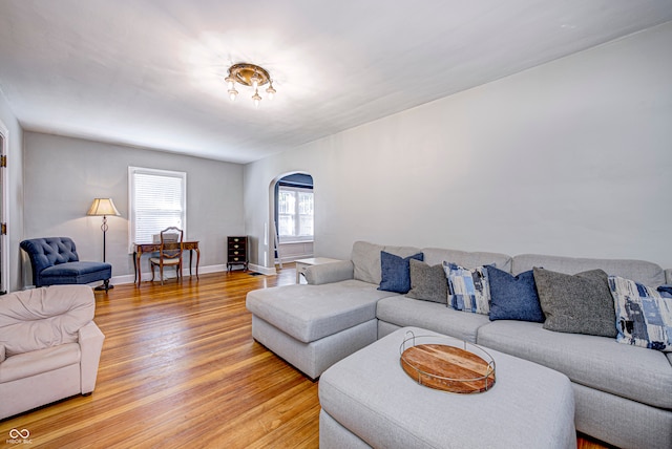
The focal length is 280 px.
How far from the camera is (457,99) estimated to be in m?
3.01

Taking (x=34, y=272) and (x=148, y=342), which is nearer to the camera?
(x=148, y=342)

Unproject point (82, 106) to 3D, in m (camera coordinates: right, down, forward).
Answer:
(-3.08, -1.43, 3.38)

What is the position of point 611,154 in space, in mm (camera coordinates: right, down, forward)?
(2144, -543, 2166)

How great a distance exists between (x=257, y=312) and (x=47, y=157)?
4809 mm

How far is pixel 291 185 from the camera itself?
25.9 feet

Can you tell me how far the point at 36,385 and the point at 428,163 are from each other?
3.72 m

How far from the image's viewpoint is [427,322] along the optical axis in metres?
2.18

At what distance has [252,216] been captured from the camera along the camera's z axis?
21.7ft

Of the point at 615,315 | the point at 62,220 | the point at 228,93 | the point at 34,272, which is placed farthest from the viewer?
the point at 62,220

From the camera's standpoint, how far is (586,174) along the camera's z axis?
227cm

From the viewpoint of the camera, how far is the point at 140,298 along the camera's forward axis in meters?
4.25

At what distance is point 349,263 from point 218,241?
164 inches

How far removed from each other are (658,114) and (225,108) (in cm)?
399

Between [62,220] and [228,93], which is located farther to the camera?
[62,220]

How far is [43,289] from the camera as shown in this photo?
2.03 meters

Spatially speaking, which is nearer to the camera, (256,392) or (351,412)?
(351,412)

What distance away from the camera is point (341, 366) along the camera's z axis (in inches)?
56.3

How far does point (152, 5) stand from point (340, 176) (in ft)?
9.55

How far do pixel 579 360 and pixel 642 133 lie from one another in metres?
1.77

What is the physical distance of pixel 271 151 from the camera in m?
5.57

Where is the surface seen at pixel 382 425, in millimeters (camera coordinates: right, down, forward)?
(185, 797, 1104)

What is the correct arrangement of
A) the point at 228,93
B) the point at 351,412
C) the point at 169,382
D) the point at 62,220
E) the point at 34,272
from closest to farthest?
the point at 351,412 → the point at 169,382 → the point at 228,93 → the point at 34,272 → the point at 62,220
